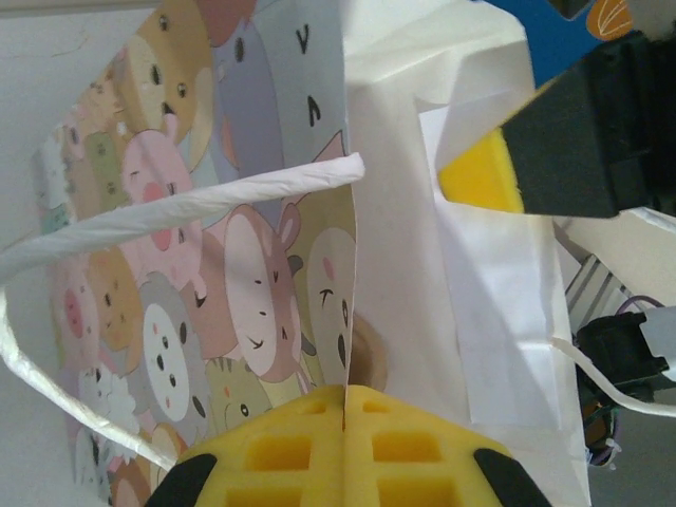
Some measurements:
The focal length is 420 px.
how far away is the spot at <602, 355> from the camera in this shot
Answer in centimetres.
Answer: 42.4 centimetres
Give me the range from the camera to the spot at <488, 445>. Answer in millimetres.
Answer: 65 millimetres
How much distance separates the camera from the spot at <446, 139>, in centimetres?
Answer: 18.2 centimetres
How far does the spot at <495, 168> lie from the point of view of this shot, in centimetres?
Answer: 16.4 centimetres
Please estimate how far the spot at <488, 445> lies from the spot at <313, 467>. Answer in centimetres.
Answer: 2.8 centimetres
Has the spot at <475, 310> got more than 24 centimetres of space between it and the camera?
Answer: no
